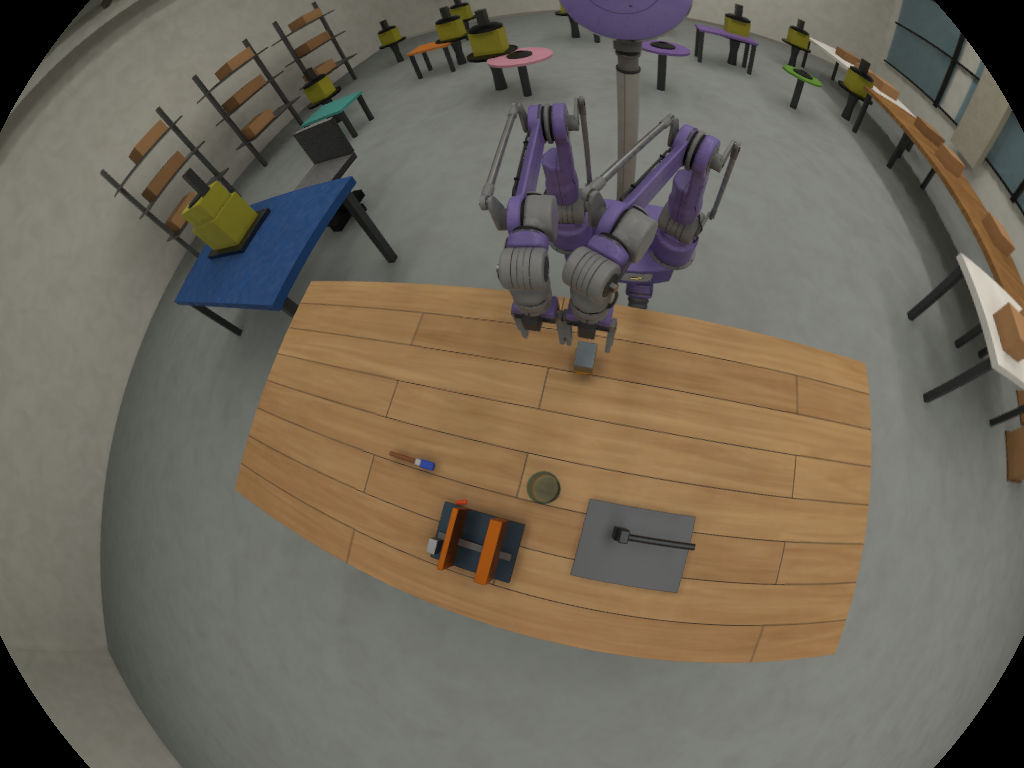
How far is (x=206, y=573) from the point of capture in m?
1.753

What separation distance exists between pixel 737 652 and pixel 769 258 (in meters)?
2.236

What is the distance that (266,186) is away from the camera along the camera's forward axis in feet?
11.824

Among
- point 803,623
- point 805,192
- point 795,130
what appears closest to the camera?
point 803,623

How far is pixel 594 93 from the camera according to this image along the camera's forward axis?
9.000ft

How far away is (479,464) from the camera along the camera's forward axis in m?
0.889

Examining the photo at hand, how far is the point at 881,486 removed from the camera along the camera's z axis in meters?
1.118

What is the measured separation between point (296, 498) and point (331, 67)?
785.8 cm

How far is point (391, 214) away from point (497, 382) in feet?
7.552

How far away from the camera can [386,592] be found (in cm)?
153.0

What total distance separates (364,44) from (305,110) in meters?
3.450

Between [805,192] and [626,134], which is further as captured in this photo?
[805,192]

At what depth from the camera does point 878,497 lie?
110.5cm

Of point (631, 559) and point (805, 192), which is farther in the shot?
point (805, 192)

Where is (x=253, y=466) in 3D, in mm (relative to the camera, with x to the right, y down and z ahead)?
(-998, 318, 1040)

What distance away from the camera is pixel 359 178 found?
2883 millimetres

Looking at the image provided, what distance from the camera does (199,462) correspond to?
2.119m

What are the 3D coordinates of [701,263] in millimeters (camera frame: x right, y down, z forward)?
(1171, -745, 1815)

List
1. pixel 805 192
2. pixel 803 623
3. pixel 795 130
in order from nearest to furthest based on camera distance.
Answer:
pixel 803 623, pixel 805 192, pixel 795 130

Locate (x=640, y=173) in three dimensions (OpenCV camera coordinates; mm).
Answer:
(983, -1610, 2165)

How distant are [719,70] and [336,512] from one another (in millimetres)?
6288

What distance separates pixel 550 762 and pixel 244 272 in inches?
128.94

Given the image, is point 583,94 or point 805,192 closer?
point 805,192
